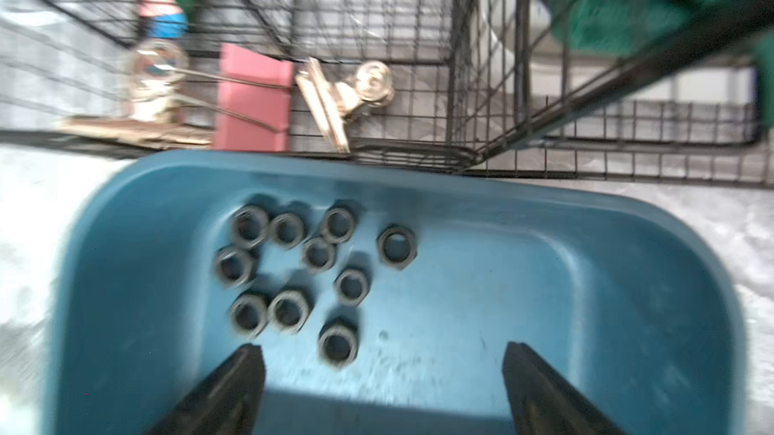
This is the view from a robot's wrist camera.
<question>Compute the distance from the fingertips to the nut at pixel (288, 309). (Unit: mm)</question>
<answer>86 millimetres</answer>
